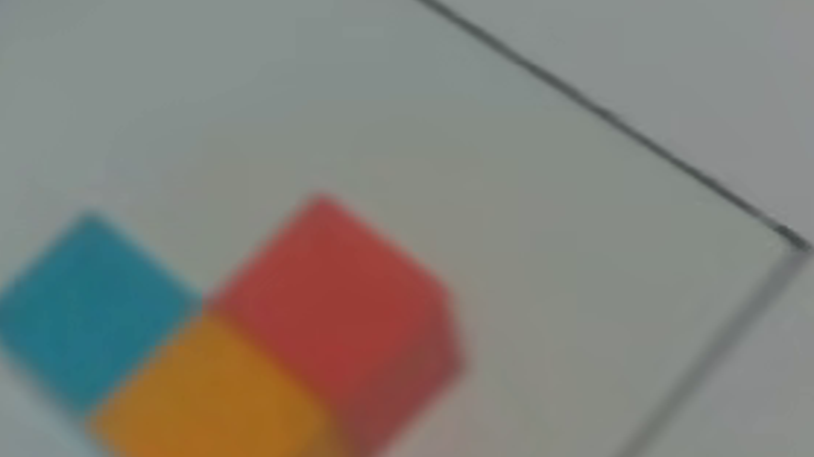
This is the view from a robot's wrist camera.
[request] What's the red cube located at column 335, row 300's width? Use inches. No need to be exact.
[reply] Approximately 2 inches.
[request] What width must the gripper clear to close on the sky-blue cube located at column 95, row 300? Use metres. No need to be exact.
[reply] I'd put it at 0.04 metres.
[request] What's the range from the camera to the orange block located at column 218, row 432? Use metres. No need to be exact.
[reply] Depth: 0.40 metres.
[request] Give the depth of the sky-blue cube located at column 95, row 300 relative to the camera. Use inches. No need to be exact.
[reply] It's 17 inches away.
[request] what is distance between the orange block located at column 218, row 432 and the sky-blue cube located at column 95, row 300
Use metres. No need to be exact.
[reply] That's roughly 0.05 metres.
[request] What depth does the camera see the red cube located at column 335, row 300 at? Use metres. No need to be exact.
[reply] 0.41 metres.
